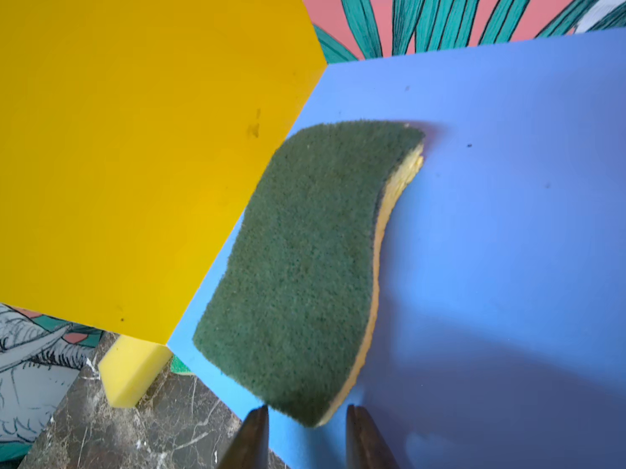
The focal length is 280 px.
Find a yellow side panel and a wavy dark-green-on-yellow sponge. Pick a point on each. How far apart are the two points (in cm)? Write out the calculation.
Yellow side panel: pixel (79, 153), depth ≈ 10.7 cm
Wavy dark-green-on-yellow sponge: pixel (306, 270), depth ≈ 10.6 cm
Difference across the image ≈ 9.6 cm
Depth difference = 10.7 - 10.6 = 0.1 cm
Distance = √(difference across the image² + depth difference²) = √(9.6² + 0.1²) = 9.6 cm
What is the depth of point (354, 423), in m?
0.083
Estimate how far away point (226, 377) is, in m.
0.132
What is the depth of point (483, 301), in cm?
9.6
